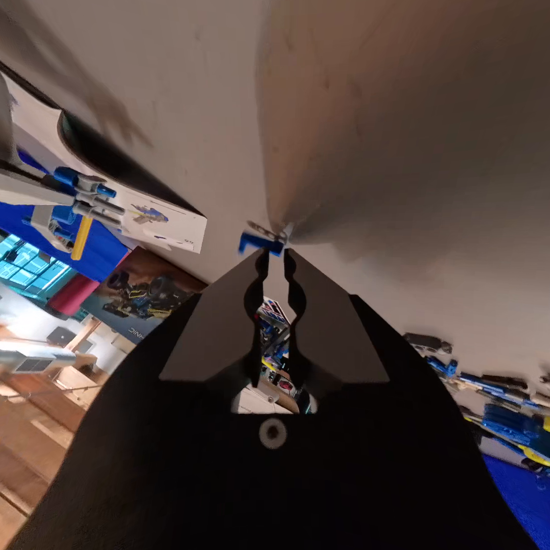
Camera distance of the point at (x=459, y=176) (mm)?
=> 72 mm.
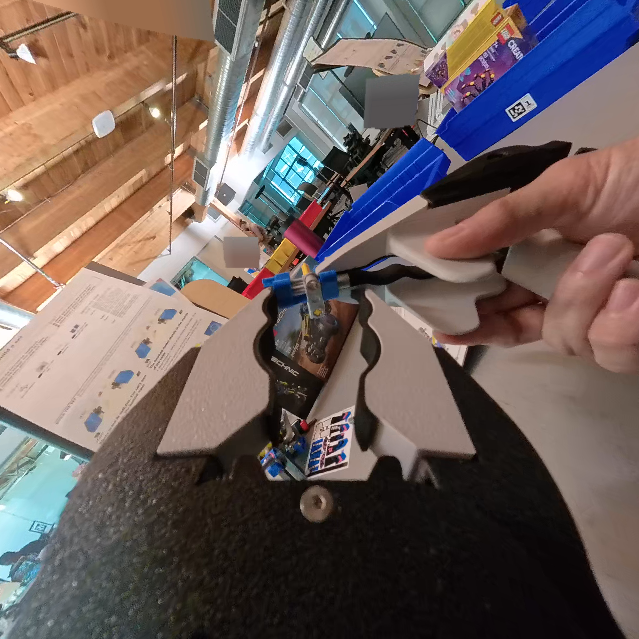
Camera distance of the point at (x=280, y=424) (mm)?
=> 384 mm.
